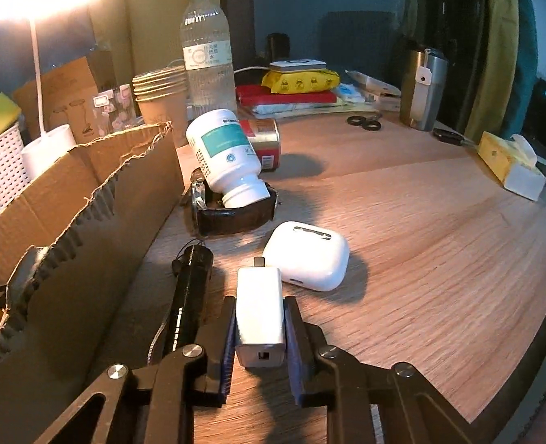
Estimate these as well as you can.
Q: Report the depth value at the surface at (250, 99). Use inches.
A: 15.6 inches
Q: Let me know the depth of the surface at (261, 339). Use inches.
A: 3.6 inches
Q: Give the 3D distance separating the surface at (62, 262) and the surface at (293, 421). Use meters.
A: 0.131 meters
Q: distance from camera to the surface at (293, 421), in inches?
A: 3.6 inches
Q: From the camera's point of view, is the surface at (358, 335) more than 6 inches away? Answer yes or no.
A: no
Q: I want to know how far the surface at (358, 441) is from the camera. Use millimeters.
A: 38 millimeters
